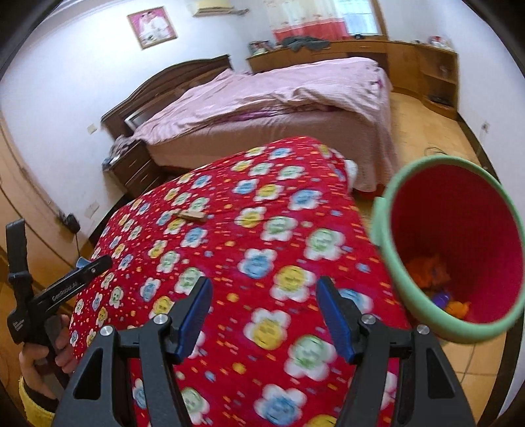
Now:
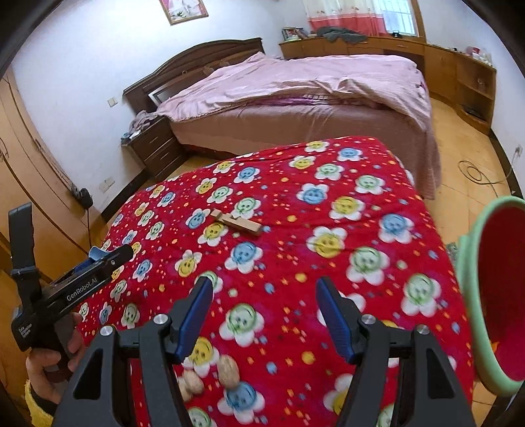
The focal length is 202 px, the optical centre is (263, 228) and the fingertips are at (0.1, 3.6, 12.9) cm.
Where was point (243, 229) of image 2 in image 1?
[195, 219]
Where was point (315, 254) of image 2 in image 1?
[241, 226]
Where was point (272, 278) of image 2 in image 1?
[210, 247]
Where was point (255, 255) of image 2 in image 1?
[201, 235]
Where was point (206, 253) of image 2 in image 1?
[169, 239]
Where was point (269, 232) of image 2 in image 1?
[212, 218]
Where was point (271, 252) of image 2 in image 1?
[211, 231]
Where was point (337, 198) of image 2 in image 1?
[262, 186]
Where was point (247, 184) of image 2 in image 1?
[201, 188]
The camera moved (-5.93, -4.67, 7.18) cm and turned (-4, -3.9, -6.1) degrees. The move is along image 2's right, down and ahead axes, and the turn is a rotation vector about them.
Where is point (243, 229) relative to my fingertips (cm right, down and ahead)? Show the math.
In image 1: (195, 219)
Lens distortion: too large to triangulate
Depth ≈ 23.3 cm
Right of the camera = (x - centre x) × depth / focal length = (243 - 263) × 23.3 / 202 = -2.3 cm
Down from the camera = (y - centre y) × depth / focal length = (229 - 228) × 23.3 / 202 = 0.1 cm
From the fingertips = (right, down, depth) - fingertips = (-2.3, 0.1, 23.3) - (0.1, 3.6, 12.9) = (-2.4, -3.5, 10.4) cm
Between the fingers? no
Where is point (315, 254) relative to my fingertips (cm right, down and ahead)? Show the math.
In image 1: (241, 226)
Lens distortion: small
With the camera's turn undone = (241, 226) rotated by (4, 3.9, 6.1) degrees = (256, 210)
Shift in x = 256 - 315 = -59 px
Pixels from centre = 256 - 263 = -7 px
Depth = (focal length × move right - pixels from centre × move ahead) / shift = (202 × (-5.93) - (-7) × 7.18) / (-59) = (-1197.86 - (-50.26)) / (-59) = -1147.6 / (-59) = 19.5 cm
Right of the camera ≈ 5.2 cm
Down from the camera ≈ 2.6 cm
From the fingertips = (right, down, depth) - fingertips = (5.2, 2.6, 19.5) - (0.1, 3.6, 12.9) = (5.1, -1.0, 6.6) cm
Between the fingers? no
